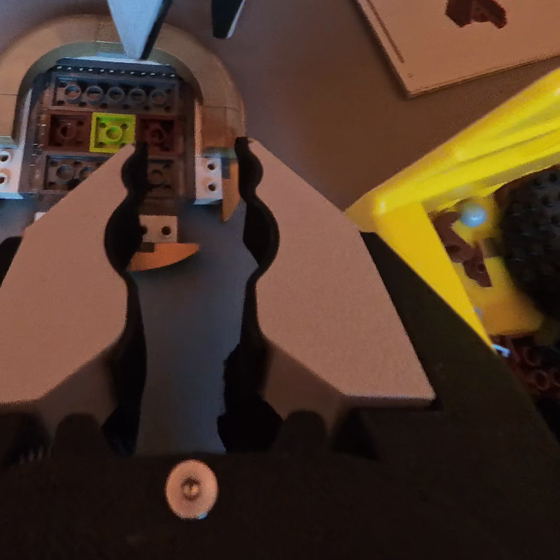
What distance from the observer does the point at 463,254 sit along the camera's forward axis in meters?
0.18

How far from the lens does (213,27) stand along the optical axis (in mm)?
156

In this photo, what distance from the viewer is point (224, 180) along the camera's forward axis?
0.16m

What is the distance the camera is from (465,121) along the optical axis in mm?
207

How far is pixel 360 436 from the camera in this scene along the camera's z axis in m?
0.07

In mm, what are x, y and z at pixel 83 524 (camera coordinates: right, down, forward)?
(-22, 25, 51)

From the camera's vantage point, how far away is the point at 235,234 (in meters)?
0.17

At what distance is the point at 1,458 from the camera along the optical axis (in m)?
0.06

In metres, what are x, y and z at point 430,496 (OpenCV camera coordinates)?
(0.016, 0.022, 0.060)

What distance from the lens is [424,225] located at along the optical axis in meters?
0.13

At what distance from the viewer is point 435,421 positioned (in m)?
0.07
